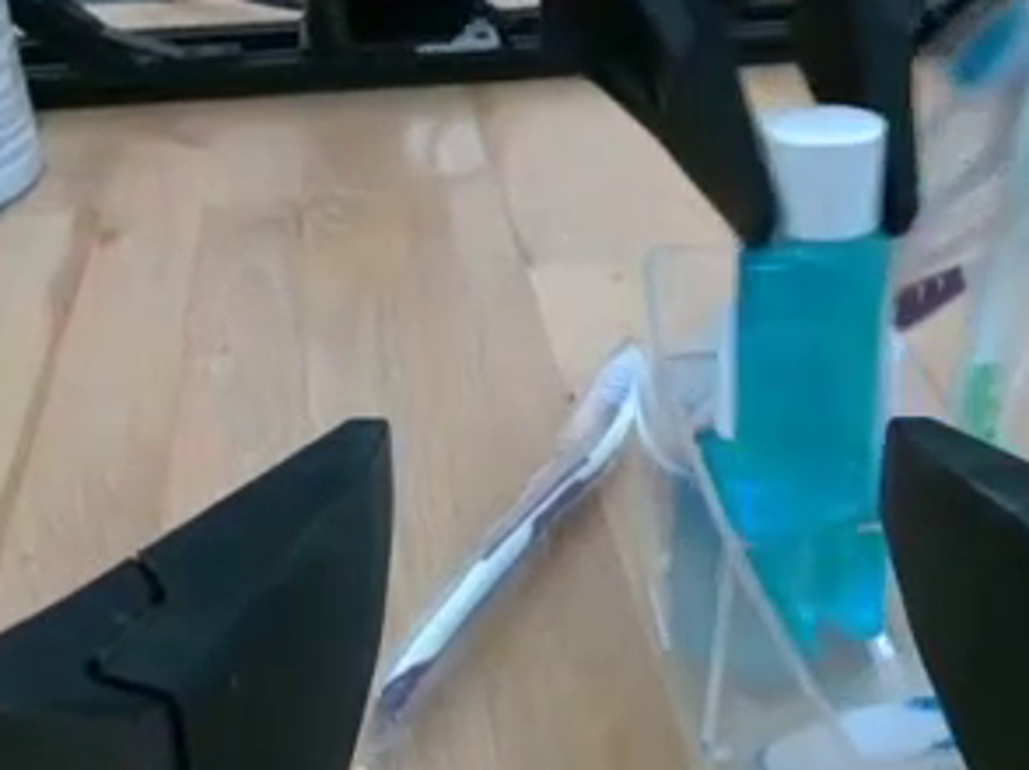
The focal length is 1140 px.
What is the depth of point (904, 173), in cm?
21.5
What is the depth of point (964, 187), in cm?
26.9
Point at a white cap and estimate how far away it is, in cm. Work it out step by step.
Location: (827, 138)
Edge pixels: (826, 106), (826, 239)
Span in the image = 239 - 106 = 133 px
Physical span: about 2.6 cm
Depth = focal length * physical span / span in the image = 1140 * 2.6 / 133 = 22.3 cm
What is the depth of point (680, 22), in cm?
22.1
